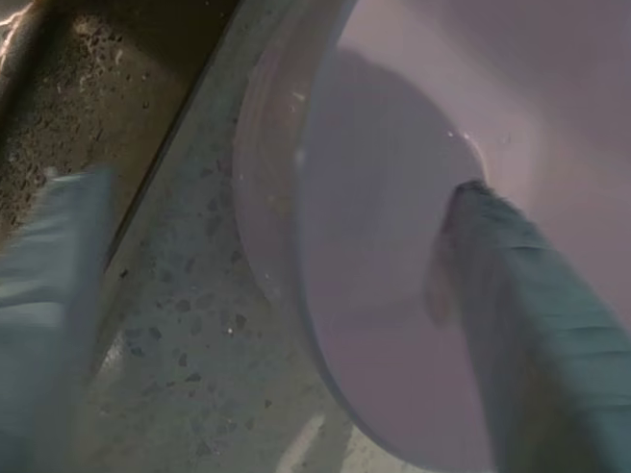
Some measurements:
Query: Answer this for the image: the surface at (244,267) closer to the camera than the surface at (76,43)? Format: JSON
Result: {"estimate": true}
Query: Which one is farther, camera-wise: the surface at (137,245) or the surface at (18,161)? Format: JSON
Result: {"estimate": "surface at (18,161)"}
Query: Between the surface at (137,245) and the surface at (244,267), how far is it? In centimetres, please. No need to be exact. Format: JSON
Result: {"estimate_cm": 3}
